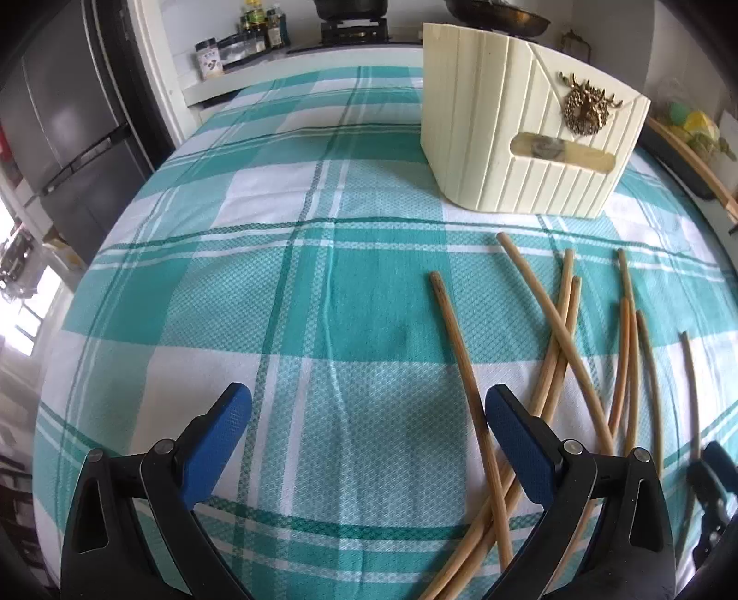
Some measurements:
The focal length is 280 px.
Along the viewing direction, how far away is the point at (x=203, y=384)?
12.9 cm
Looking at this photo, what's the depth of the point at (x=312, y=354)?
13.6 cm
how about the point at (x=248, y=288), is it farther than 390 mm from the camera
no
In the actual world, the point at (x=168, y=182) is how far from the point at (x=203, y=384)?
27.4 cm
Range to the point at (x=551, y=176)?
15.1 cm
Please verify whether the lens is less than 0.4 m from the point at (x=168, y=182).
yes
